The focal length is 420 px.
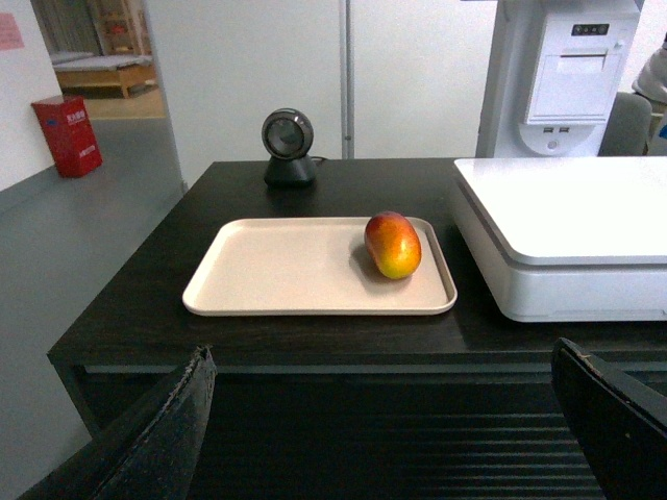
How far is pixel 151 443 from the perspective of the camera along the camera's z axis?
7.0 centimetres

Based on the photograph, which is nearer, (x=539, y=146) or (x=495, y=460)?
(x=495, y=460)

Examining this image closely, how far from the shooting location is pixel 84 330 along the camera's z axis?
0.43 metres

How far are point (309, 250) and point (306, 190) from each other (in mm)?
219

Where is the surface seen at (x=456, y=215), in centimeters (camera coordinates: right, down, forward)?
(15.6, -6.1, 58.3)

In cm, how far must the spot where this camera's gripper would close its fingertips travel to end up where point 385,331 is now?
32.7

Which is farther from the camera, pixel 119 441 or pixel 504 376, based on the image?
pixel 504 376

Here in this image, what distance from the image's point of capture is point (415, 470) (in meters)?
0.46

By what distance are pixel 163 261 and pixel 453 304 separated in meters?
0.37

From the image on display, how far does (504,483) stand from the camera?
47.3 centimetres

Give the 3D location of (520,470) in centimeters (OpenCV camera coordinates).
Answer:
(19.5, 23.5, 46.2)

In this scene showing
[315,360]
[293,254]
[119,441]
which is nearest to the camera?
[119,441]

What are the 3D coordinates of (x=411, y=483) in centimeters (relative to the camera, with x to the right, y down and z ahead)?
(7.6, 25.5, 47.2)

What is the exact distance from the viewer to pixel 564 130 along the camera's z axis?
25.59 inches

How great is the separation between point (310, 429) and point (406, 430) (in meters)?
0.10

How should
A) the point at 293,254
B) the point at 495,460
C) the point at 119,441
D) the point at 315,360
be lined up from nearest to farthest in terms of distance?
the point at 119,441, the point at 315,360, the point at 495,460, the point at 293,254

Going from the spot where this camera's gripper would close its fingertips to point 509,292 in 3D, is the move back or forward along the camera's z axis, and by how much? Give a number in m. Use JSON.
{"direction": "forward", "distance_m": 0.300}

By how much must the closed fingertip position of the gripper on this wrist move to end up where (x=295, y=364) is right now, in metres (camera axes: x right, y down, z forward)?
(-0.055, 0.078, 0.301)

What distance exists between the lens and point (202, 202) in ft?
2.34

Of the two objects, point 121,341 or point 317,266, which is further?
point 317,266

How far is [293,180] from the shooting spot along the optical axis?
759 millimetres

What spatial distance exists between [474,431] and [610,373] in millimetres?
395

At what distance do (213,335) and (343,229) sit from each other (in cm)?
26.0

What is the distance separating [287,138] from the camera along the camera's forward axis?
739mm

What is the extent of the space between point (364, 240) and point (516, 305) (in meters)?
0.20

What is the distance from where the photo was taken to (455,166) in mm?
584

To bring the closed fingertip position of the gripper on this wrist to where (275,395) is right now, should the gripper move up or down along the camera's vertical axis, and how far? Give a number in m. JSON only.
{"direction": "down", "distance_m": 0.113}
